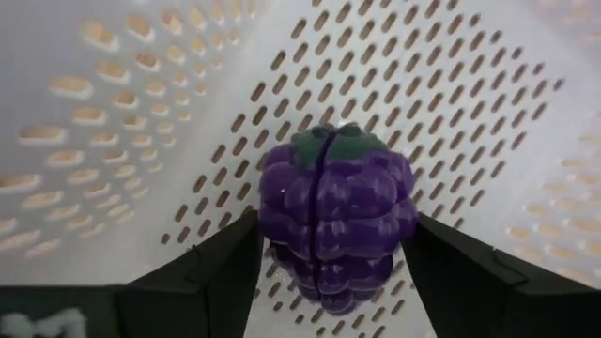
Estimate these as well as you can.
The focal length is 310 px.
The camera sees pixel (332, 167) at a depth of 3.2 in.
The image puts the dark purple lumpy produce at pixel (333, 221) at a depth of 3.1 in.
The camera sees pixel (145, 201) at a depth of 4.7 in.
